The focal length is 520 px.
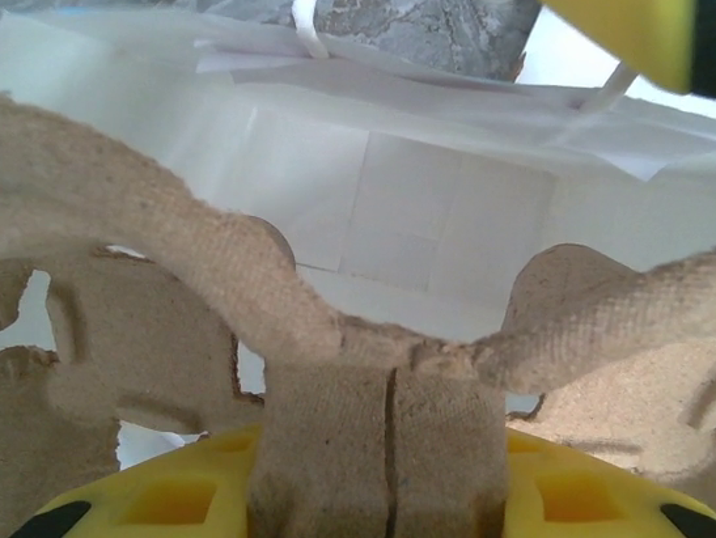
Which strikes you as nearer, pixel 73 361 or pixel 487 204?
pixel 73 361

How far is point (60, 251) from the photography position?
0.080 meters

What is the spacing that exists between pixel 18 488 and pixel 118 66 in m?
0.380

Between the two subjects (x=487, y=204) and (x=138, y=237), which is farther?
(x=487, y=204)

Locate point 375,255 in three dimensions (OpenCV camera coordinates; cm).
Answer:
(1.3, -1.0, 39.9)

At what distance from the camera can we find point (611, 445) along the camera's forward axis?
10.1cm

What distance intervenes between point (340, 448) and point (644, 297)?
4.1cm

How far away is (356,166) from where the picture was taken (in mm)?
398

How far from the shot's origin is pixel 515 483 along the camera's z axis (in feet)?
0.225

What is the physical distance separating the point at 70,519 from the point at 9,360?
48mm

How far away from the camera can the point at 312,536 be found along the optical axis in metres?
0.061

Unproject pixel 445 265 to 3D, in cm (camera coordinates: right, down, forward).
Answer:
(6.8, -0.3, 40.0)

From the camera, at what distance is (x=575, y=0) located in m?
0.086

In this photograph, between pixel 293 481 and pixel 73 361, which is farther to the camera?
pixel 73 361

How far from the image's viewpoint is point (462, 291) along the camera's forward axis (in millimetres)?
400

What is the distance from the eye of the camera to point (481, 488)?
0.063 m

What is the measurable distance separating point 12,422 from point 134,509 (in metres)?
0.049
